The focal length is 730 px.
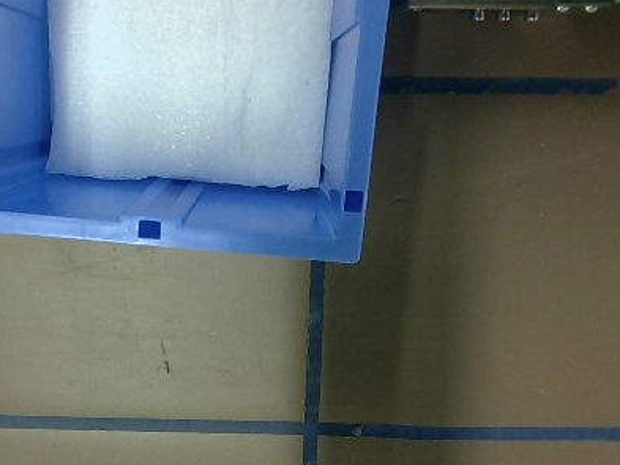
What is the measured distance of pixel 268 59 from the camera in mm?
436

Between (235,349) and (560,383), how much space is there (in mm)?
226

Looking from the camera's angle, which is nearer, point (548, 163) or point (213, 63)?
point (213, 63)

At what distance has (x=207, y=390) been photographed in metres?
0.505

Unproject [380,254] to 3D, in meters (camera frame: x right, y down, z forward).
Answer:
(0.047, 0.015, 0.494)

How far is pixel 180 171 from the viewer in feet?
1.452

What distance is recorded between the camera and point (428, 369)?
512 mm

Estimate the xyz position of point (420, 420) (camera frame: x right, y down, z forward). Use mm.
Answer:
(77, 132, 519)

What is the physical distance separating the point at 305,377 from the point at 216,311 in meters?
0.078

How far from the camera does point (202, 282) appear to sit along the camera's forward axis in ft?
1.606

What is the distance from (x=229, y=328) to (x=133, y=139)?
146mm

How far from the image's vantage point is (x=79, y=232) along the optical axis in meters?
0.353

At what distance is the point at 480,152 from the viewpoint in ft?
1.593

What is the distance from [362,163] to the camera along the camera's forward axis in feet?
1.161

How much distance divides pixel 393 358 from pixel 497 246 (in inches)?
4.03

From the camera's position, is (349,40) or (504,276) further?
(504,276)

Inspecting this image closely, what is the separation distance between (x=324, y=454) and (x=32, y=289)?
0.772ft

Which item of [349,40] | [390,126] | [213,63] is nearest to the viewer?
[349,40]

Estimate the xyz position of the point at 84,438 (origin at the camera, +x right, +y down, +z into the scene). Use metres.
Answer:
(-0.161, 0.148, 0.506)

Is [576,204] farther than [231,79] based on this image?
Yes

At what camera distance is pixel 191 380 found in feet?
1.649

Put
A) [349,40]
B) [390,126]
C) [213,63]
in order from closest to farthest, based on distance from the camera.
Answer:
[349,40] → [213,63] → [390,126]
